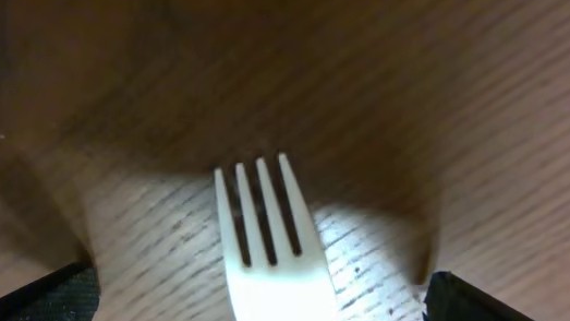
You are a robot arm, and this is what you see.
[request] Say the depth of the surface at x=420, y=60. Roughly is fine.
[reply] Approx. 0.08 meters
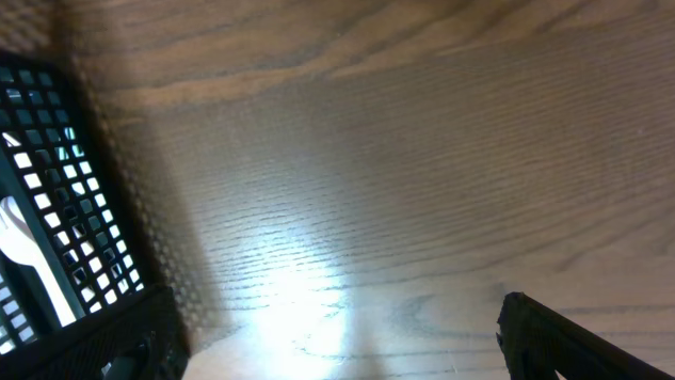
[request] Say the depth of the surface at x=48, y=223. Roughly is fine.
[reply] Approx. 0.20 meters
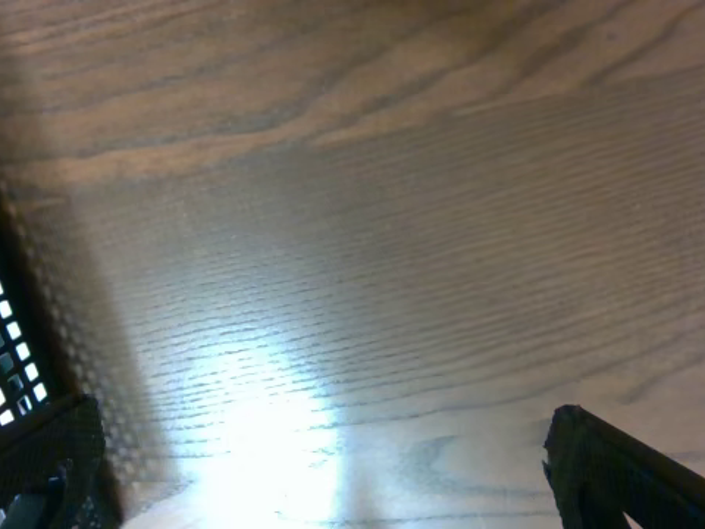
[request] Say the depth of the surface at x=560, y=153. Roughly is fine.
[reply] Approx. 0.26 meters
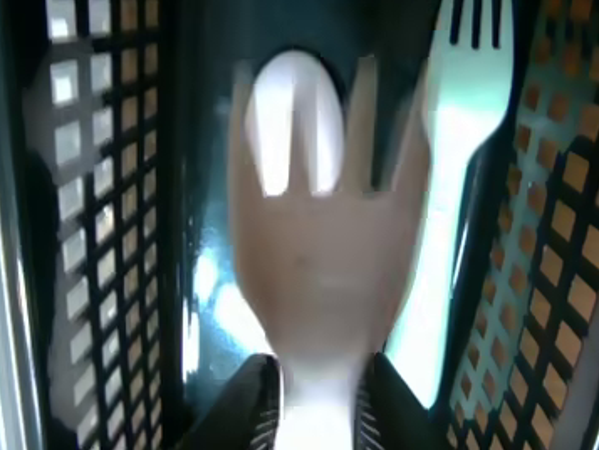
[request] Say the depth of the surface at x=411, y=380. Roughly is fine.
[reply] Approx. 0.20 meters
